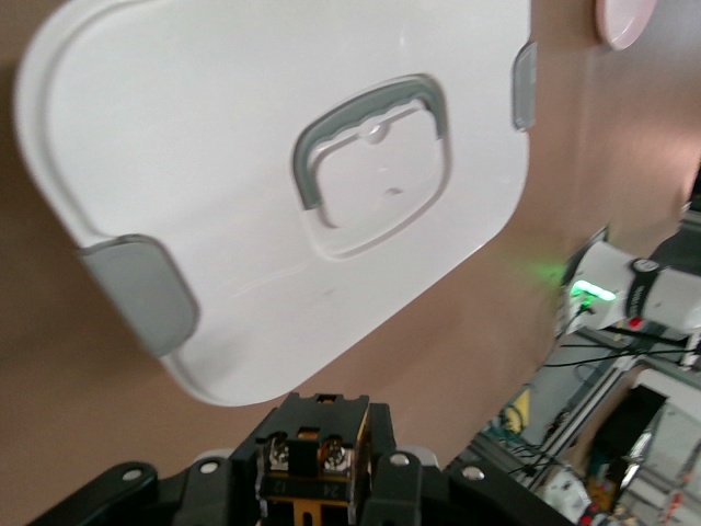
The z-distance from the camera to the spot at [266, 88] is 21 cm.
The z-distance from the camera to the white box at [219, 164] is 21 cm.
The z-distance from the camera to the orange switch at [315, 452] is 11 cm.
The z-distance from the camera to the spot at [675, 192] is 121 cm.
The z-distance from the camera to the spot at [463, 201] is 34 cm.
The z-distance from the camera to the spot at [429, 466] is 12 cm.
